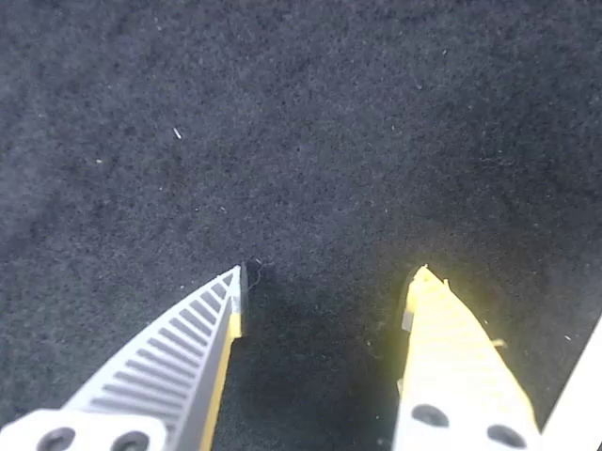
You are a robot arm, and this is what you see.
Q: How far does the camera sit from pixel 59,316 in centimetres? Tell me briefly.
A: 12.4 centimeters, roughly.
Q: depth of pixel 579,420
[centimetres] Tell me briefly.
A: Around 14.1 centimeters.
Q: What's the depth of pixel 344,150 in this frame in centimetres? Answer in a sentence.
A: It's about 12.5 centimeters away.
Q: depth of pixel 322,257 relative to pixel 511,401, how much more
[centimetres] Tell me briefly.
A: by 5.1 centimeters
